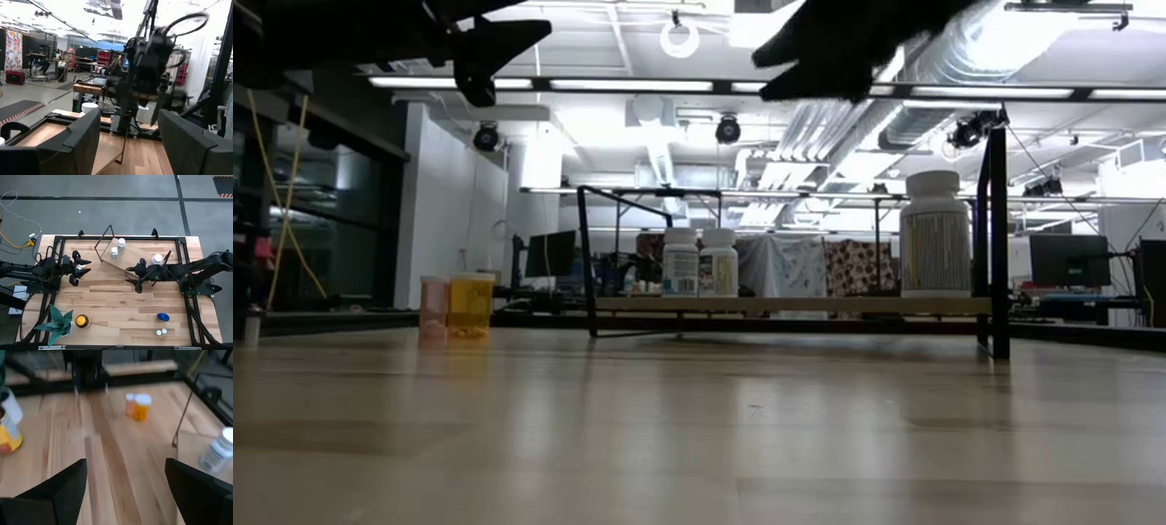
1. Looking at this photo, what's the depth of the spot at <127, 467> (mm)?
around 354 millimetres
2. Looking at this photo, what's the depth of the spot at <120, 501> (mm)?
around 303 millimetres
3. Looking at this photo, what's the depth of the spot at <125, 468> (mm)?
around 352 millimetres
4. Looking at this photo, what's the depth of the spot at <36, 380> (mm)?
around 489 millimetres
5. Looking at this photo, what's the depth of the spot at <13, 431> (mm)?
around 352 millimetres
